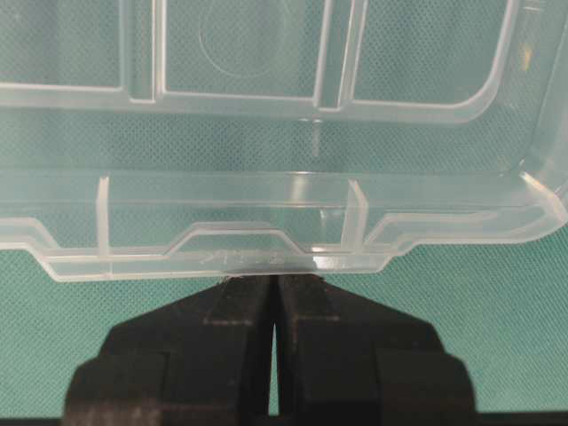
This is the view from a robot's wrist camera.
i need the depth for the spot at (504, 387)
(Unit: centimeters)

22.7 cm

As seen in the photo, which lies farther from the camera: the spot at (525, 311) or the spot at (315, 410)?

The spot at (525, 311)

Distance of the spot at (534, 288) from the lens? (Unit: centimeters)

21.2 cm

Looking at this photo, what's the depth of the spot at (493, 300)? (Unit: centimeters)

21.1 cm

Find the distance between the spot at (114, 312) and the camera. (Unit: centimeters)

19.5 cm

